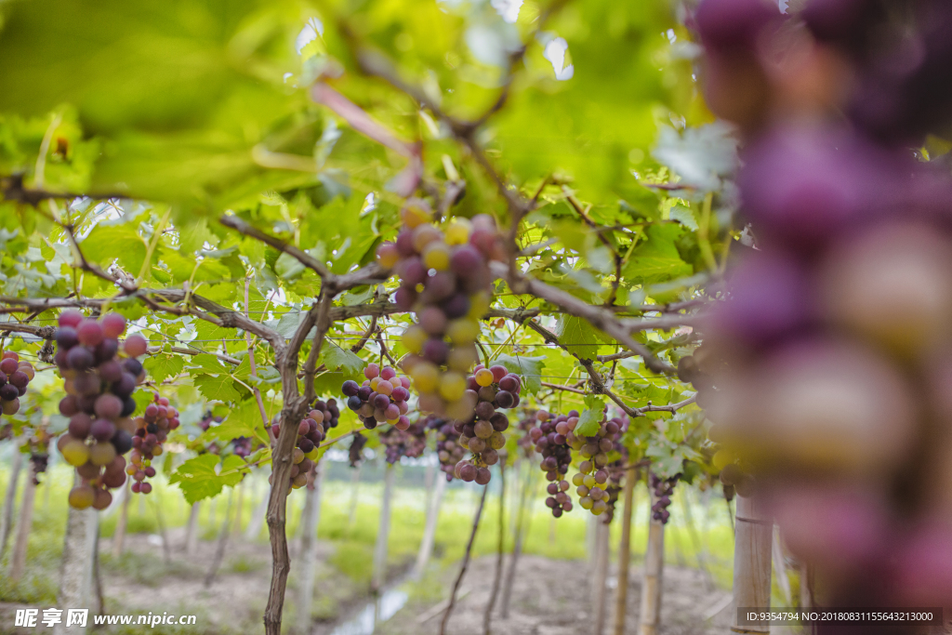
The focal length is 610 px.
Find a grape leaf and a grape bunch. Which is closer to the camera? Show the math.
Grape leaf: pixel (206, 476), depth: about 95.5 cm
Grape bunch: pixel (442, 301), depth: about 50.5 cm
Depths: 50.5 < 95.5
Closer: grape bunch
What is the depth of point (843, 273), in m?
0.34
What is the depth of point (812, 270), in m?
0.35
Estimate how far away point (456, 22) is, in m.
0.44
